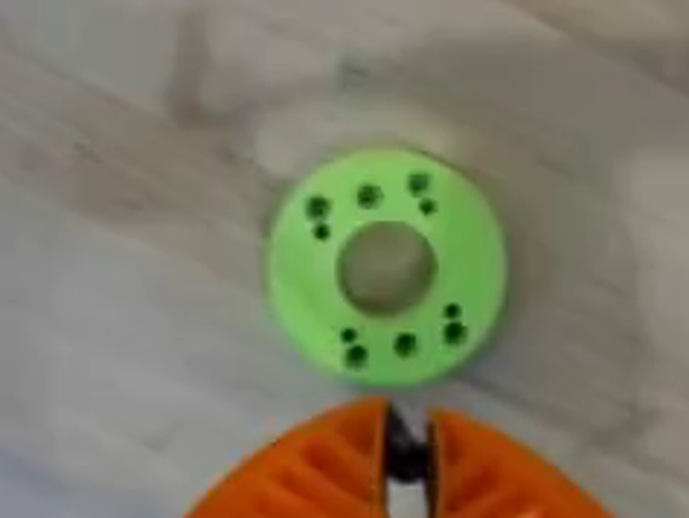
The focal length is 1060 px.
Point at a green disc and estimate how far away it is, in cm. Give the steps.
Location: (385, 248)
Edges: (268, 267), (504, 267)
Size in the image = 504 - 268 = 236 px
Physical size ≈ 8.8 cm
Distance = focal length × physical size / size in the image = 1060 × 8.8 / 236 = 39.5 cm
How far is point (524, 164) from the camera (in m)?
0.408
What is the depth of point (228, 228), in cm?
41.1
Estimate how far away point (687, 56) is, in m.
0.400
